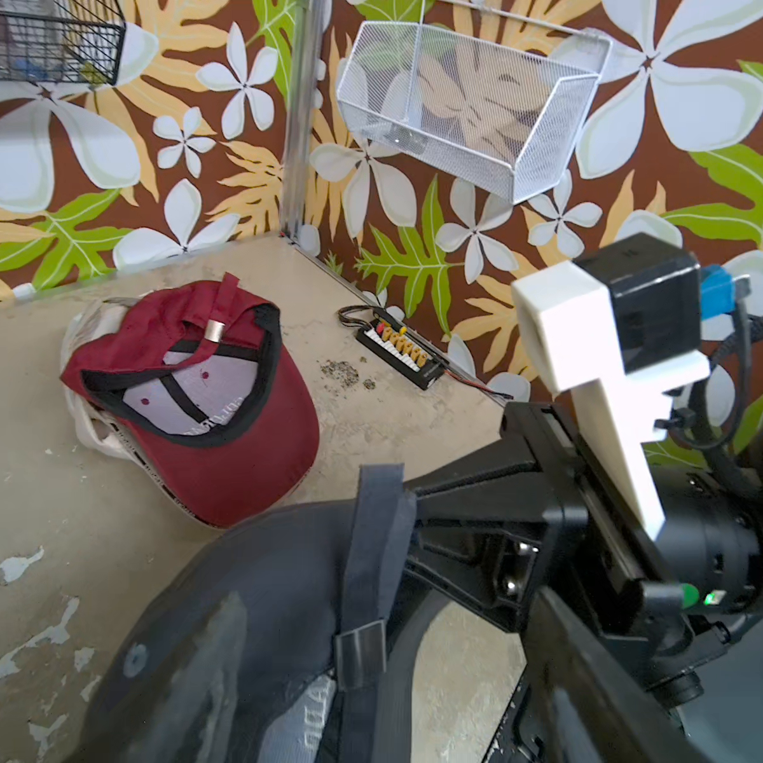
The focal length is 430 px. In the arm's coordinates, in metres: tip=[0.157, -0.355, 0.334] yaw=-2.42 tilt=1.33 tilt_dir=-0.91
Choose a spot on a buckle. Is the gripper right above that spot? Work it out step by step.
Buckle: pixel (359, 651)
Going straight down, the gripper lands at: (327, 720)
Gap right in the image ≈ 0.005 m
Gap up in the image ≈ 0.014 m
Image right, in the arm's axes = (cos(yaw), sin(yaw)) = (cos(-2.42), sin(-2.42)) = (-0.751, -0.661)
Image up, in the arm's axes = (-sin(yaw), cos(yaw)) = (0.661, -0.751)
Move = gap right × image right + gap up × image up = 0.005 × (-0.751, -0.661) + 0.014 × (0.661, -0.751) = (0.005, -0.014) m
Target = tip + move = (0.157, -0.355) + (0.005, -0.014) = (0.162, -0.369) m
Length of the move = √(0.005² + (-0.014)²) = 0.015 m
Lined up (within 0.02 m)? 0.015 < 0.02, so yes
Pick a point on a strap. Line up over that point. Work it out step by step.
Strap: pixel (371, 529)
Going straight down, the gripper lands at: (327, 720)
Gap right in the image ≈ 0.003 m
Gap up in the image ≈ 0.043 m
Image right, in the arm's axes = (cos(yaw), sin(yaw)) = (cos(-2.42), sin(-2.42)) = (-0.751, -0.661)
Image up, in the arm's axes = (-sin(yaw), cos(yaw)) = (0.661, -0.751)
Move = gap right × image right + gap up × image up = 0.003 × (-0.751, -0.661) + 0.043 × (0.661, -0.751) = (0.026, -0.034) m
Target = tip + move = (0.157, -0.355) + (0.026, -0.034) = (0.183, -0.389) m
Length of the move = √(0.026² + (-0.034)²) = 0.043 m
Lined up to begin with (within 0.02 m)? 0.043 ≥ 0.02, so no
